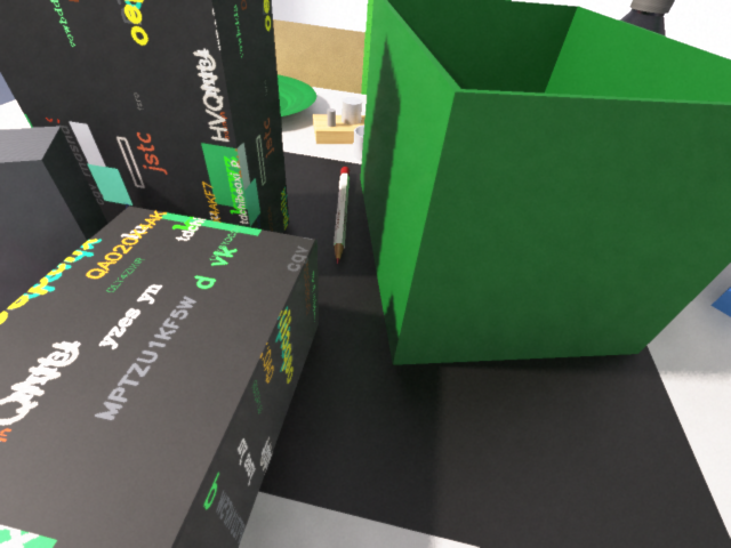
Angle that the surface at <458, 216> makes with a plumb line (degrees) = 0
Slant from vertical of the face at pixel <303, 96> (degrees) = 75
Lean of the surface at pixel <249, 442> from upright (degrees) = 0
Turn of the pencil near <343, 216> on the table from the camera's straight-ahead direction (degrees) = 4
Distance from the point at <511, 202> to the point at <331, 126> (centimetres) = 28.6
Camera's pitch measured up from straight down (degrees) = 46
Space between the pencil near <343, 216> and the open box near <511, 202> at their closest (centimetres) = 1.0
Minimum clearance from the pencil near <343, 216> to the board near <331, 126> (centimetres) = 6.1
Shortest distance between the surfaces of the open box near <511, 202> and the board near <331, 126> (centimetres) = 6.9
